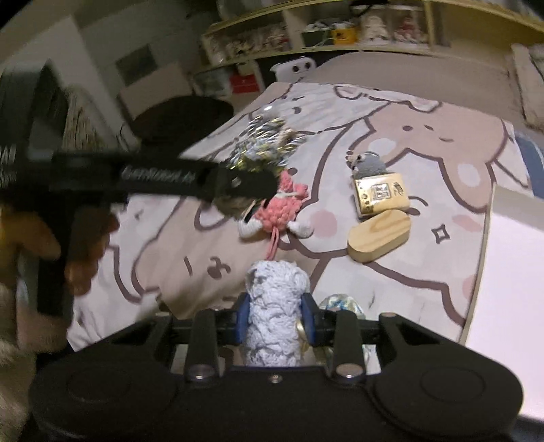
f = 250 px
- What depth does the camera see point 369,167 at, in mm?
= 343
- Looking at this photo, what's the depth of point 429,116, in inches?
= 17.6
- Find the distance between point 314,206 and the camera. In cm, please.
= 37.0
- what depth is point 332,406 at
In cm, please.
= 4.4
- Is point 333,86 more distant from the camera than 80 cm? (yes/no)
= no
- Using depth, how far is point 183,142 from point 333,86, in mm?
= 791
